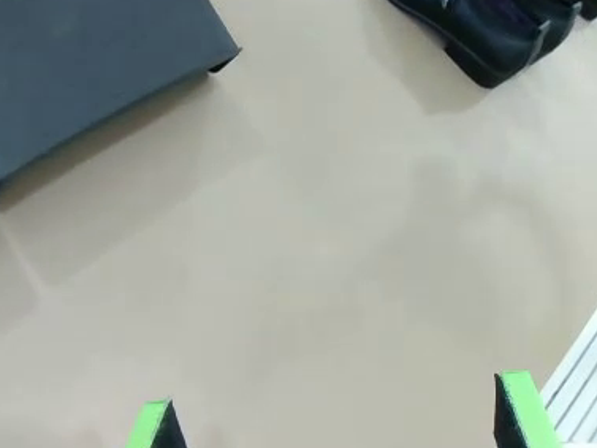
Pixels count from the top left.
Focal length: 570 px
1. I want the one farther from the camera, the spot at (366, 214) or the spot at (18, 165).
the spot at (366, 214)
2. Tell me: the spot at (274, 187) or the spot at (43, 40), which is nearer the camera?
the spot at (43, 40)
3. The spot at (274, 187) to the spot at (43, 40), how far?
222 millimeters
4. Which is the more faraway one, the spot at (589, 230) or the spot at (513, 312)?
the spot at (589, 230)
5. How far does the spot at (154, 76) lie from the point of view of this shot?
403 millimeters
